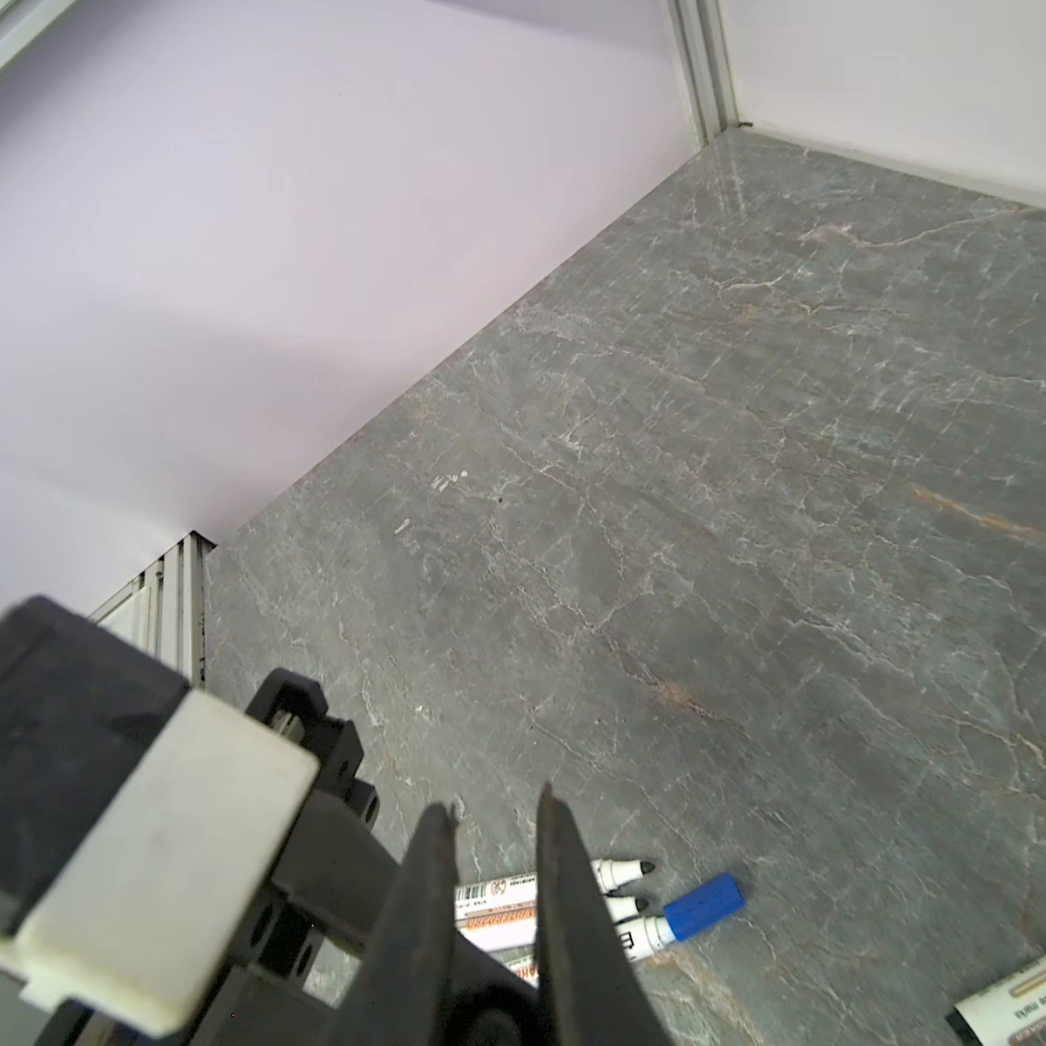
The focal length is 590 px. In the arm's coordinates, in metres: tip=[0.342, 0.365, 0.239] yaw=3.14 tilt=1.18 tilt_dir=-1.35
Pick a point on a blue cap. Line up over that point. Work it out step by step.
Blue cap: pixel (709, 902)
Where the gripper would land: (742, 931)
Gap right in the image ~ -0.009 m
Gap up in the image ~ 0.010 m
Image right, in the arm's axes = (cos(yaw), sin(yaw)) = (cos(3.14), sin(3.14)) = (-1.000, 0.002)
Image up, in the arm's axes = (-sin(yaw), cos(yaw)) = (-0.002, -1.000)
Move = gap right * image right + gap up * image up = -0.009 * (-1.000, 0.002) + 0.010 * (-0.002, -1.000) = (0.009, -0.010) m
New position = tip + move = (0.342, 0.365) + (0.009, -0.010) = (0.351, 0.355) m
Distance to move = sqrt(0.009**2 + (-0.010)**2) = 0.013 m
Already lined up (within 0.02 m)? 0.013 < 0.02, so yes
